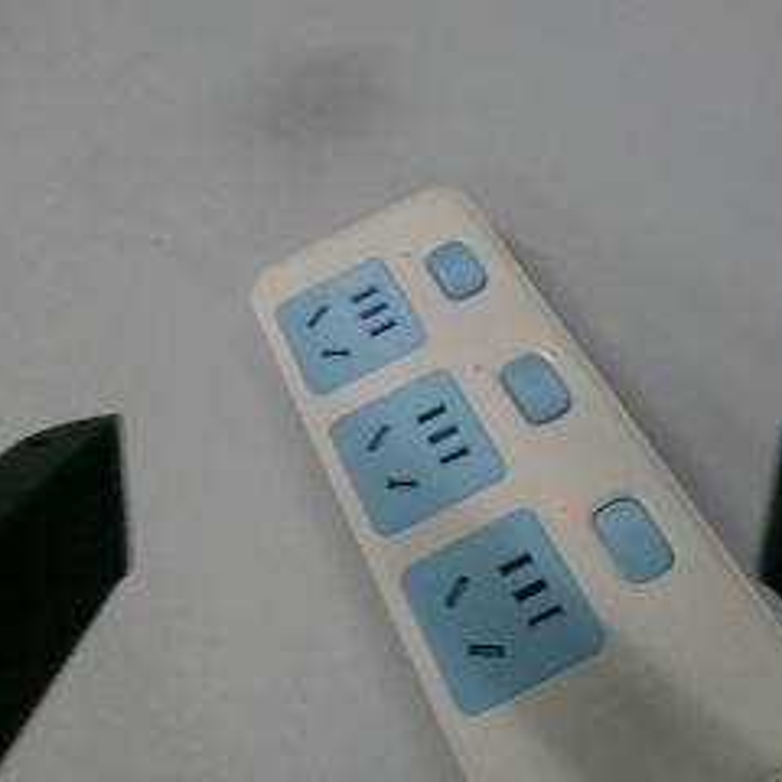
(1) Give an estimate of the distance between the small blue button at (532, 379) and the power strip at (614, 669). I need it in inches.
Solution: 3
